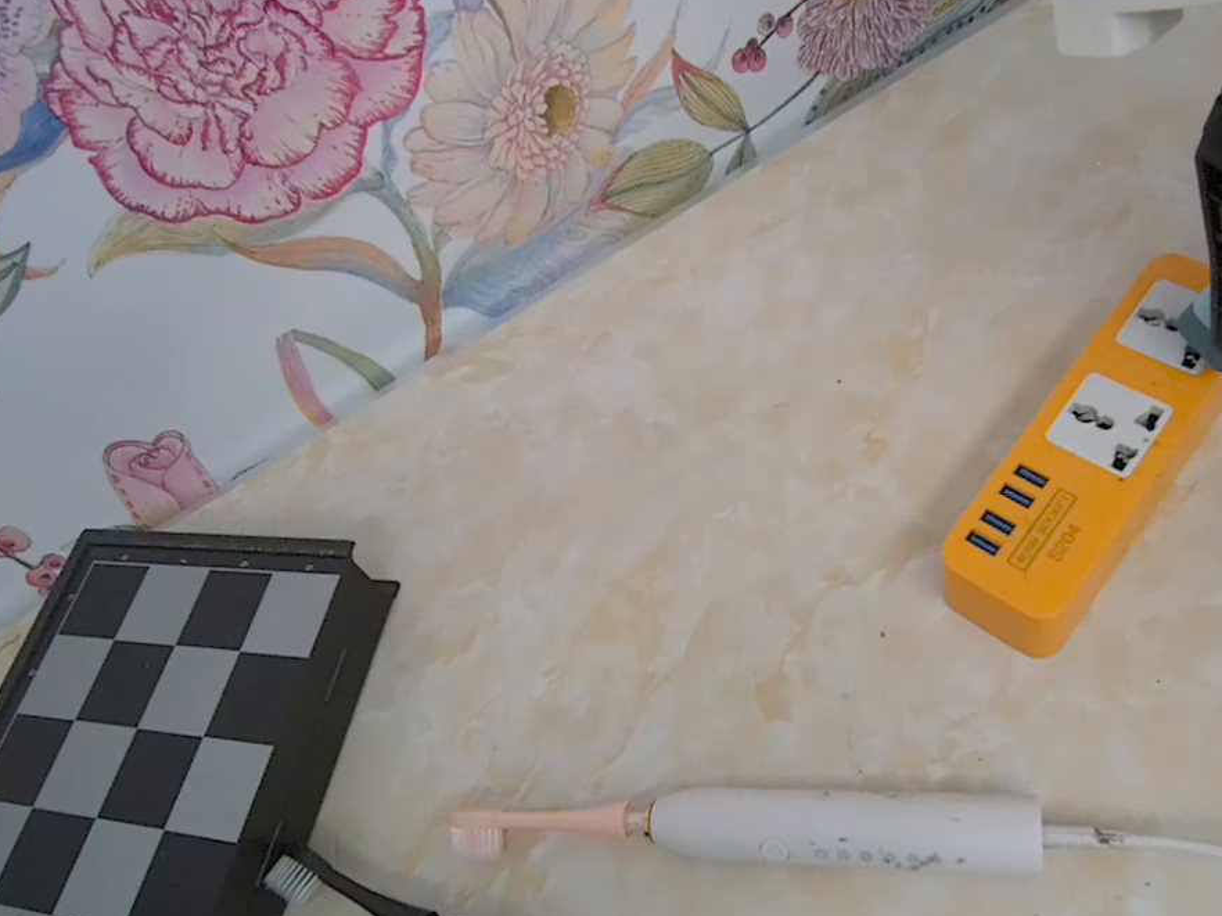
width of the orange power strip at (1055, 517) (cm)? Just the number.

5.1

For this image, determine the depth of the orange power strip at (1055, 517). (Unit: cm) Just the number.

33.0

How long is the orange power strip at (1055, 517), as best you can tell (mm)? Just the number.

130

